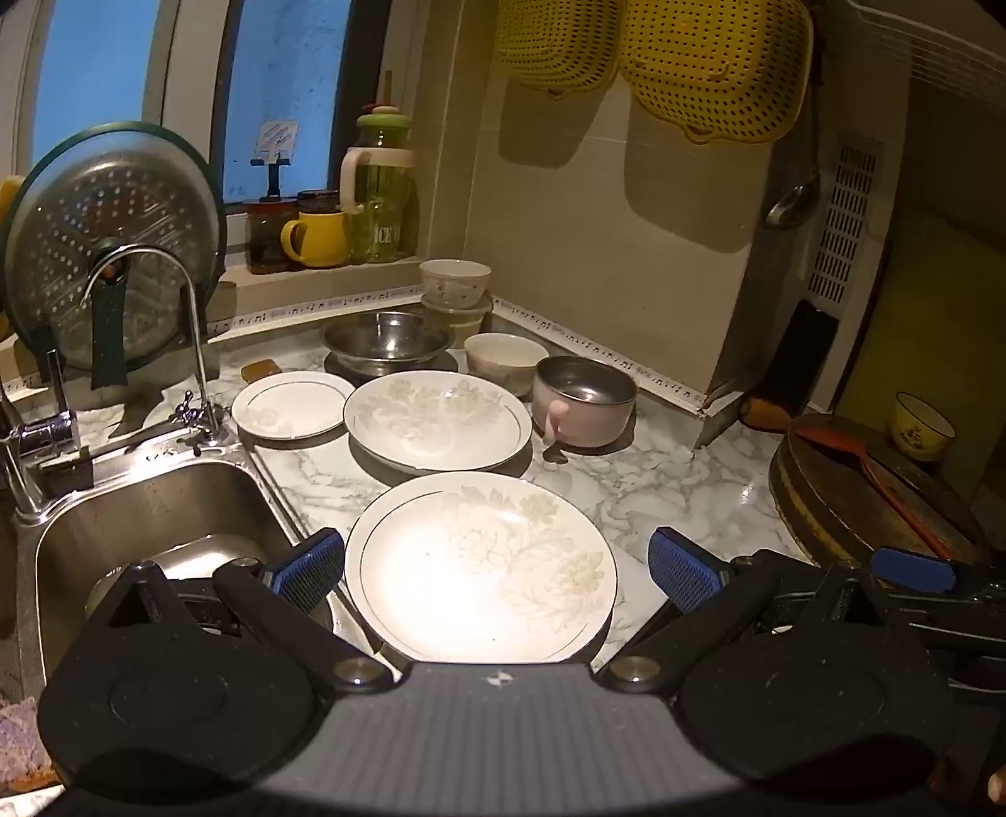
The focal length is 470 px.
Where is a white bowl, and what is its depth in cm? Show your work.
Location: (456, 285)
Opposite edges: (421, 282), (487, 286)
Size in pixels = sqrt((487 - 421)^2 + (286 - 282)^2) = 66 px
Physical size ≈ 10.0 cm
Distance = focal length * physical size / size in pixels = 470 * 10.0 / 66 = 71.2 cm
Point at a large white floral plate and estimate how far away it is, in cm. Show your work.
Location: (431, 421)
Opposite edges: (347, 427), (528, 414)
Size in pixels = sqrt((528 - 347)^2 + (427 - 414)^2) = 181 px
Physical size ≈ 19.9 cm
Distance = focal length * physical size / size in pixels = 470 * 19.9 / 181 = 51.7 cm
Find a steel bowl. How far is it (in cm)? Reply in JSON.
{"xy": [382, 335], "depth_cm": 66.6}
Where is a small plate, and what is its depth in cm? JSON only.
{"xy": [291, 404], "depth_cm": 53.9}
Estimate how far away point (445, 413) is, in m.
0.566
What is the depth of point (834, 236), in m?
0.543
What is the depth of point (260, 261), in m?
0.592
